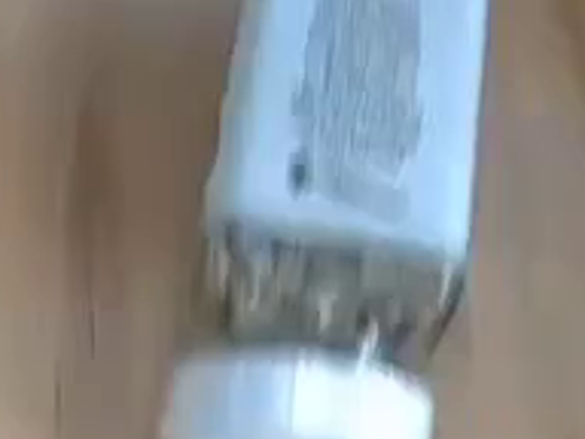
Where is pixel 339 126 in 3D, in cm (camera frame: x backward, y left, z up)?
(-16.0, -0.7, 1.4)

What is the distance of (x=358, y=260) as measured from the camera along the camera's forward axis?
0.15 m

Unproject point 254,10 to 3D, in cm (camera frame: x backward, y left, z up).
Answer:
(-16.7, 0.7, 3.4)

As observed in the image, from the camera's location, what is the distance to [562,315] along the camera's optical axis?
0.21 meters

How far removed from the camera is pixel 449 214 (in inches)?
6.19

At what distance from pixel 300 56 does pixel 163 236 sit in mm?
52

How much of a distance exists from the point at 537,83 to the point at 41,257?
113 mm

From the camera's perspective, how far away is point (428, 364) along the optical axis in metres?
0.20

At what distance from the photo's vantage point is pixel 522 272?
0.685 ft

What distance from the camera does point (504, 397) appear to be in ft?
0.65

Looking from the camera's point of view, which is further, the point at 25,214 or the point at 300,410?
the point at 25,214

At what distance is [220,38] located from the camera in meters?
0.22

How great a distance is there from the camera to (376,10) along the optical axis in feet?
0.56

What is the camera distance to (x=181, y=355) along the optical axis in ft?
0.62

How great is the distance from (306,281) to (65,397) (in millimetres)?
59

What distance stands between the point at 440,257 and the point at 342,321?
0.02m

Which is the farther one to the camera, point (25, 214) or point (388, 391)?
point (25, 214)

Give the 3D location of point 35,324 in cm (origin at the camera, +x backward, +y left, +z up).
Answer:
(-18.5, 5.0, -2.0)

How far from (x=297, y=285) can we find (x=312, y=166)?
0.02 metres

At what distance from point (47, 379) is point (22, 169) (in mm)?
44
